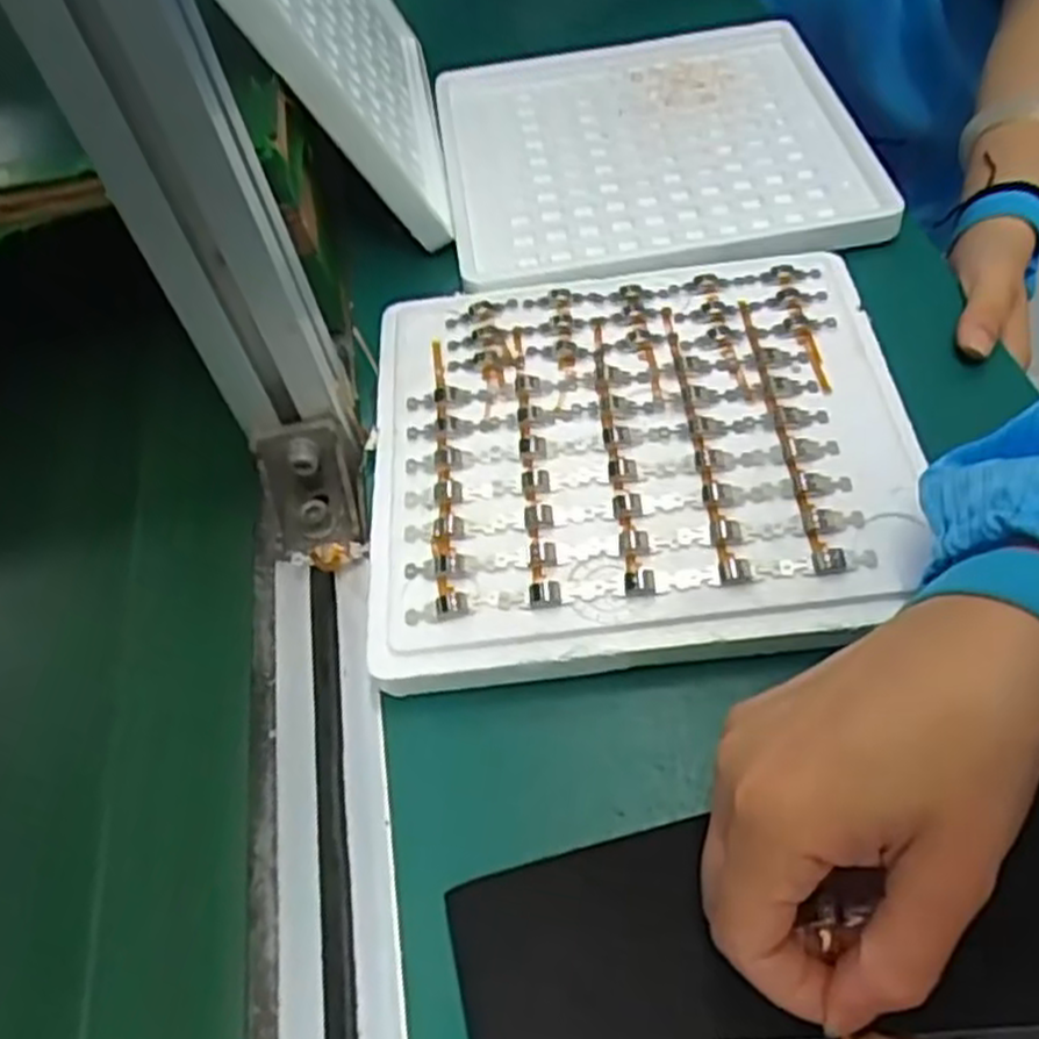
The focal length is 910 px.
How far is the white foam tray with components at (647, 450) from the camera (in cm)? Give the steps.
Edge pixels: (374, 464), (927, 464)
Physical size ~ 23.4 cm
Apparent size = 927 - 374 = 553 px
Depth = focal length * physical size / apparent size = 910 * 23.4 / 553 = 38.5 cm
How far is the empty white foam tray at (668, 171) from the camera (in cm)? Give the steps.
Edge pixels: (455, 245), (896, 186)
Physical size ~ 24.7 cm
Apparent size = sqrt((896 - 455)**2 + (245 - 186)**2) = 445 px
Depth = focal length * physical size / apparent size = 910 * 24.7 / 445 = 50.5 cm
